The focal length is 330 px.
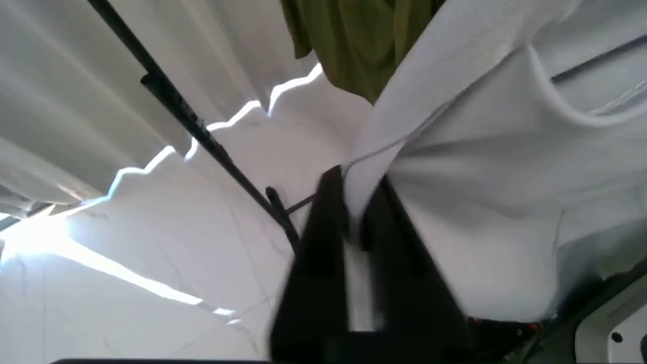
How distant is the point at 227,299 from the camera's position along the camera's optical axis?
1.12m

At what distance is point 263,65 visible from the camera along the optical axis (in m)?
1.36

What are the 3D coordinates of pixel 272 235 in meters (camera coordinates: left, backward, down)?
(0.178, -1.201, 0.187)

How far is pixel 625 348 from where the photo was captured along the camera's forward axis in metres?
0.26

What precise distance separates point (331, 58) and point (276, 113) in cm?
77.0

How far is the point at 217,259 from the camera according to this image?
119.9 centimetres

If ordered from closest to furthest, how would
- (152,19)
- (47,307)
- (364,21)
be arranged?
1. (364,21)
2. (152,19)
3. (47,307)

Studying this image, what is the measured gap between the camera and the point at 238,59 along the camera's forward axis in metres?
1.27

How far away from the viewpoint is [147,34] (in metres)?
1.09

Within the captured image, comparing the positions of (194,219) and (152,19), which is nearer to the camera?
(152,19)

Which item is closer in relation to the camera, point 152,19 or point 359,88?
point 359,88

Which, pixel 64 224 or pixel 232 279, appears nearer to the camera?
pixel 232 279

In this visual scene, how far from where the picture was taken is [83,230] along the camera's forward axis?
4.512 ft

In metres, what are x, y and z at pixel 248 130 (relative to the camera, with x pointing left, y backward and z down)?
(0.324, -1.455, -0.235)

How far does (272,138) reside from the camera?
4.619 feet

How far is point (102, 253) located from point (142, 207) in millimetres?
227

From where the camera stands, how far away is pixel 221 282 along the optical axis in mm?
1154

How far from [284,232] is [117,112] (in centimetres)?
77.2

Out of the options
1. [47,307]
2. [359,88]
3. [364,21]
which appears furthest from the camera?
[47,307]

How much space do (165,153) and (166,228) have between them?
0.35 m

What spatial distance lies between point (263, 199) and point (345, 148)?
481mm

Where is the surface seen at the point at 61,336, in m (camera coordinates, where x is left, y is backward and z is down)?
(0.934, -1.167, 0.547)

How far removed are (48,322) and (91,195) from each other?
1.655 ft
